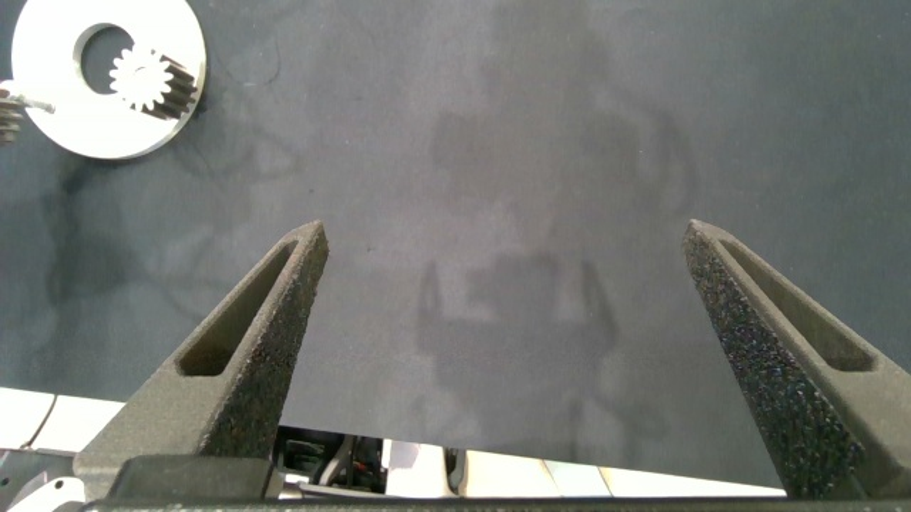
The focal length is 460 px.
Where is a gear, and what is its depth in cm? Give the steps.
Pixel: (153, 83)
Endpoints: (139, 110), (166, 57)
Size in the image = sqrt((166 - 139)**2 + (110 - 57)**2) = 59 px
Physical size ~ 3.8 cm
Distance = focal length * physical size / size in the image = 460 * 3.8 / 59 = 29.6 cm
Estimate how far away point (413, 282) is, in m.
0.316
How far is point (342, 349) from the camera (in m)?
0.321
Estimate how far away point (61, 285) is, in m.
0.335
